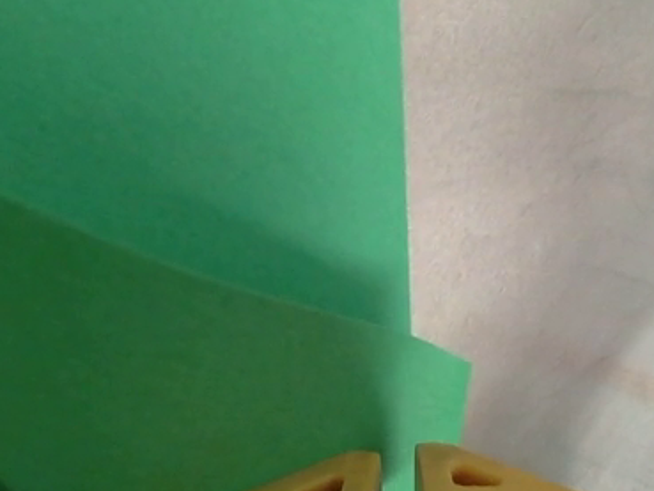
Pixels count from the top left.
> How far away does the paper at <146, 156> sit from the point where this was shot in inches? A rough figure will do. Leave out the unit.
3
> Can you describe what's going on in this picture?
Two overlapping layers of green, paper-like material cover the left and lower part of the view, beside a pale pinkish surface. The tips of two orange-yellow gripper fingers show at the bottom edge, and soft shadows fall across the scene.
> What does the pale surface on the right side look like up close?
It looks slightly rough and mottled, with faint creases or streaks.
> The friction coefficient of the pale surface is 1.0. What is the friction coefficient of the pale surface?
The pale surface has a friction coefficient of 1.0.
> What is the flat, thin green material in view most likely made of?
Paper
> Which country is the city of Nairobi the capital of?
Kenya
